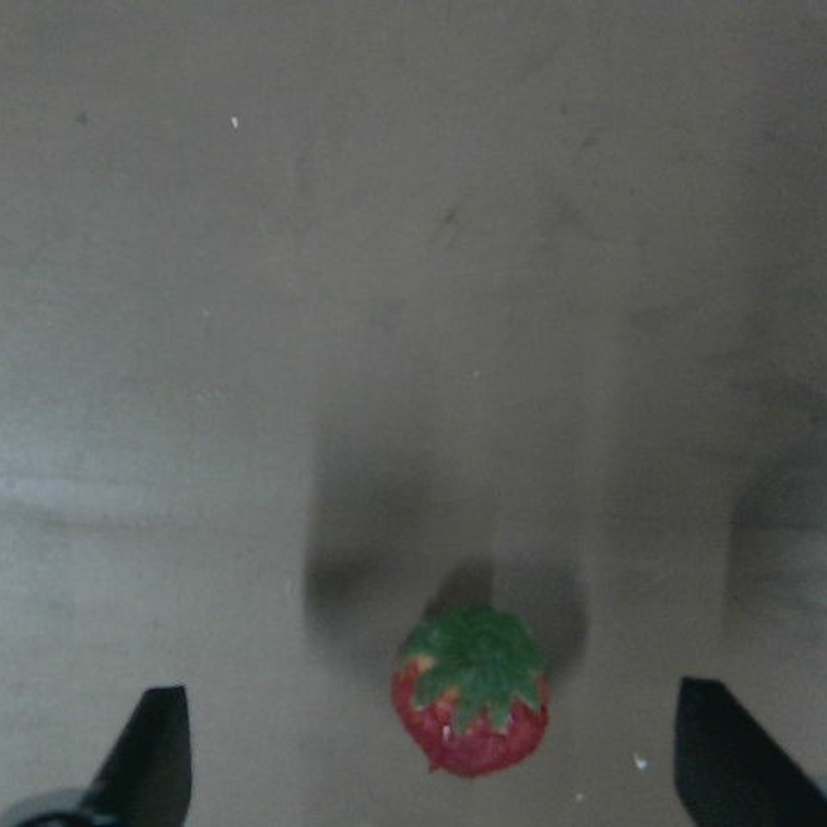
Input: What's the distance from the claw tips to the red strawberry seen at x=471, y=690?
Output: 0.016 meters from the fingertips.
